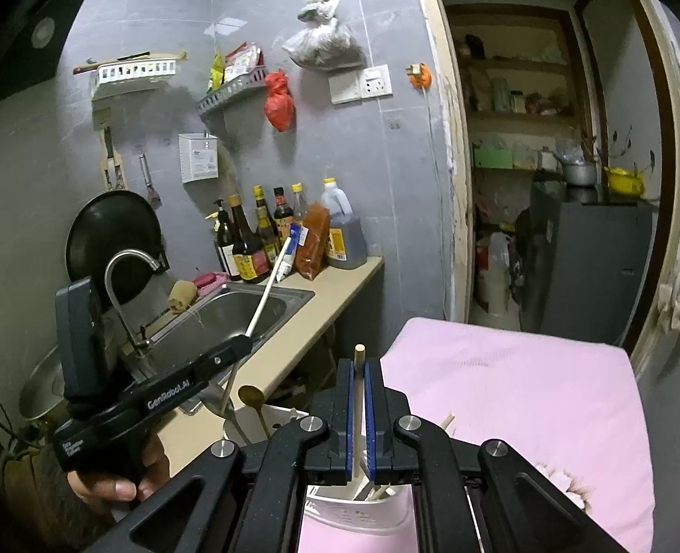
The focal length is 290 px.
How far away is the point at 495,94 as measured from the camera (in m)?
1.369

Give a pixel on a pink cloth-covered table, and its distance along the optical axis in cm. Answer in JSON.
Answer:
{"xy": [513, 390], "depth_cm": 33.8}

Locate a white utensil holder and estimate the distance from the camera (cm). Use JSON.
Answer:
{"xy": [351, 515], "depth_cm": 18.2}

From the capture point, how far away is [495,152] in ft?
4.787

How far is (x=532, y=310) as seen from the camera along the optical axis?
4.087ft

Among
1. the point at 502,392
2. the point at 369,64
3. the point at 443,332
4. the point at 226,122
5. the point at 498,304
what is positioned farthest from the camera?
the point at 498,304

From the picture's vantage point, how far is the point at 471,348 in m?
0.434

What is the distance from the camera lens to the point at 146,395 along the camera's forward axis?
11.7cm

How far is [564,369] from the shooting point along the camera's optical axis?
0.339 m

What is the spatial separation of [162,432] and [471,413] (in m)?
0.490

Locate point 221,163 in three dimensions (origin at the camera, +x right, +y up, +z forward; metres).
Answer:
(-0.416, 0.400, 0.887)

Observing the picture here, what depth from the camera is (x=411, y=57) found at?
0.538 m

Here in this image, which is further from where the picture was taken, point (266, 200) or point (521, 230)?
point (521, 230)

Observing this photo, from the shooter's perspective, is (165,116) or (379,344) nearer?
(165,116)

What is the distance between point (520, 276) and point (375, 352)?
3.681ft

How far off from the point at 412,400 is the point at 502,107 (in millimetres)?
1890

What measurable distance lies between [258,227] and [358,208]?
318 millimetres

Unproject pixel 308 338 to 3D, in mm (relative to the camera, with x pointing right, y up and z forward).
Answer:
(-63, -122, 548)

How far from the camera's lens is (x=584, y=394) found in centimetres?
28.4
